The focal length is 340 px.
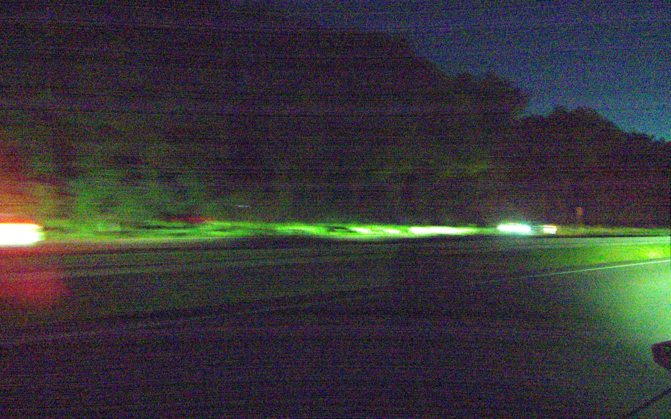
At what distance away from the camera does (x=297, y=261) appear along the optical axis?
646cm

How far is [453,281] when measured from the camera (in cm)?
766

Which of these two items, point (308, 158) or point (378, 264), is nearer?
point (378, 264)

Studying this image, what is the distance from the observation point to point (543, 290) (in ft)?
22.8

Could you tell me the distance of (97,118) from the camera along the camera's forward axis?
17861 millimetres

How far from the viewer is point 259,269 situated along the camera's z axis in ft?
22.0

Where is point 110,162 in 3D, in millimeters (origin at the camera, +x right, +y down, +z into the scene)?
(-14967, -3110, 22626)

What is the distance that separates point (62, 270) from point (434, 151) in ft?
80.1

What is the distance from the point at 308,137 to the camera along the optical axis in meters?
28.4

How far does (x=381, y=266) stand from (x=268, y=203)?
70.4ft

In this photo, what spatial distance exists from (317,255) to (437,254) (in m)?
3.18

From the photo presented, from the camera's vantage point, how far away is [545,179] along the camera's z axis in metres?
50.7

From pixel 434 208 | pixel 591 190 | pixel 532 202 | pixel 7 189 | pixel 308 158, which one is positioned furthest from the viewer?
pixel 591 190

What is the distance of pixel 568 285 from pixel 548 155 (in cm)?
4876

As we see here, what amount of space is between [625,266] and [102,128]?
2460 centimetres

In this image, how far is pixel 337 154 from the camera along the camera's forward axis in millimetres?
34275

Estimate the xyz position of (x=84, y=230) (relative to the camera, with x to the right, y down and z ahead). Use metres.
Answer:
(-13.05, 0.91, 17.68)

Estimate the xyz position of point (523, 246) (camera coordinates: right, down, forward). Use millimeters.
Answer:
(5423, 979, 10064)

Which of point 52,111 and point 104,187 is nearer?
point 52,111

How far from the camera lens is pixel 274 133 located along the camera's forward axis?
28.5 meters

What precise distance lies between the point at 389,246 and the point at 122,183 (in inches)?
848

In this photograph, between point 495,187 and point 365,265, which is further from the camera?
point 495,187

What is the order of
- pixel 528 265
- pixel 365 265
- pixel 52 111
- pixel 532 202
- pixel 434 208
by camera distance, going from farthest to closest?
pixel 532 202
pixel 434 208
pixel 52 111
pixel 528 265
pixel 365 265
